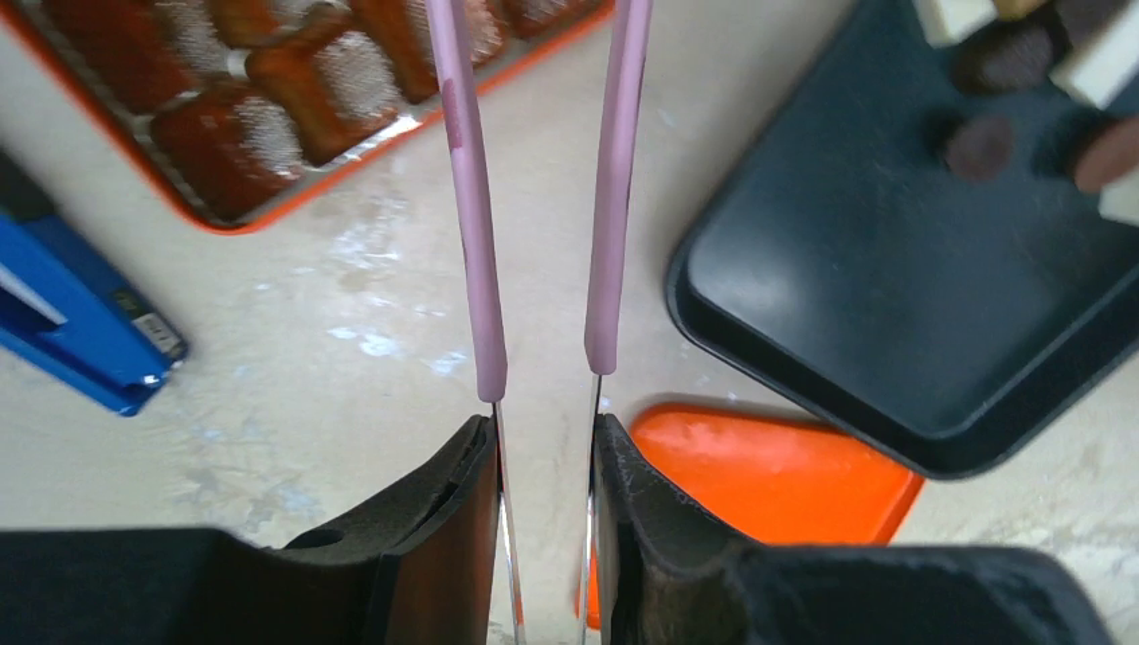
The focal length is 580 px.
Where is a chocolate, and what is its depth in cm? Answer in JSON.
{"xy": [982, 141], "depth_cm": 25.6}
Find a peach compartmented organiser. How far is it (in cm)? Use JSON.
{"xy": [239, 67], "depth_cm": 18.9}
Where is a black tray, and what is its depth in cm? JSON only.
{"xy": [919, 296], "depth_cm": 30.1}
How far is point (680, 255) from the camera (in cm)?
25.6
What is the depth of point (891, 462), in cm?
34.7
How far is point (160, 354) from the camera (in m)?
0.268
